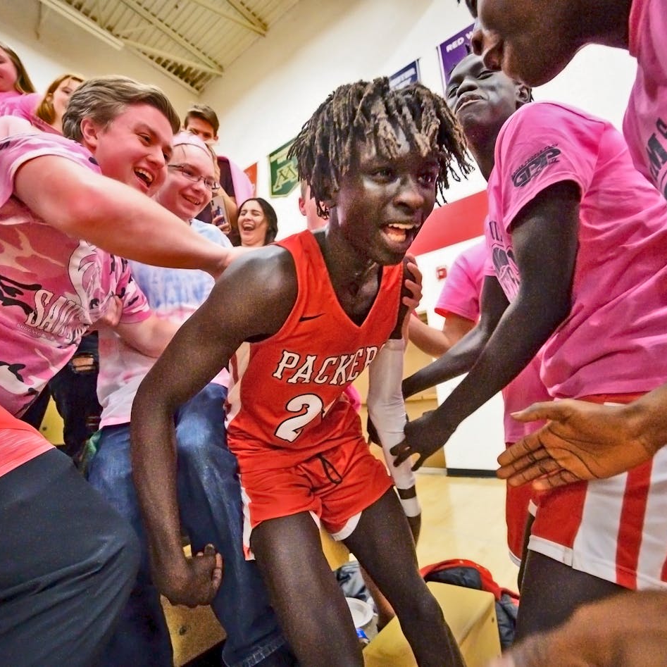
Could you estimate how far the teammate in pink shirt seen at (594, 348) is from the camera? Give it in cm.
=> 103.2
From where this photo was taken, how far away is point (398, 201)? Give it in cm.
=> 119.8
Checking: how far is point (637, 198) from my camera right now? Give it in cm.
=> 108.2
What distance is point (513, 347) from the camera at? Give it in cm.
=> 108.7
